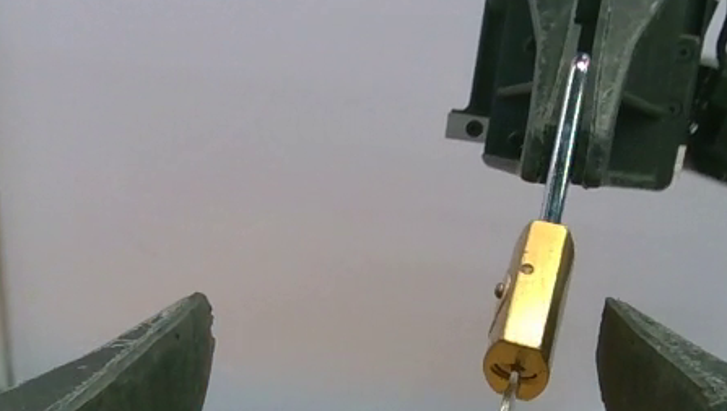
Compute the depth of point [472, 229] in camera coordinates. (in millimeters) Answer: 806mm.
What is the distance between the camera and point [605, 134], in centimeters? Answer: 16.0cm.
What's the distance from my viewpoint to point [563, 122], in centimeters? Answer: 16.1cm.
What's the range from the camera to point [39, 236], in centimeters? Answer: 88.0cm.
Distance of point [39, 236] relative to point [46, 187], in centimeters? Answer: 6.5cm.
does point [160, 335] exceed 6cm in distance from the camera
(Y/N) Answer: Y.
